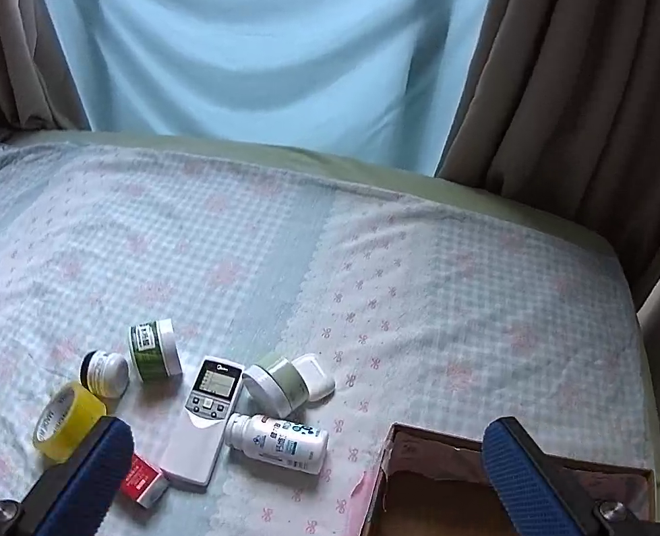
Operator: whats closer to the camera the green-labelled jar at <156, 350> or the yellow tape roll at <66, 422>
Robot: the yellow tape roll
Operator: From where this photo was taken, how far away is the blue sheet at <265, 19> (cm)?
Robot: approximately 83.1cm
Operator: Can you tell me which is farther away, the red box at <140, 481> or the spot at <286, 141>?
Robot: the spot at <286, 141>
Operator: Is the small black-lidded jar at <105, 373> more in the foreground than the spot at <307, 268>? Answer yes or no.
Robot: yes
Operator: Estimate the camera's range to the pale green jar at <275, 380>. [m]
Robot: approximately 0.435m
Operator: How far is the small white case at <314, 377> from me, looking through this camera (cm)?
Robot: approximately 46.7cm
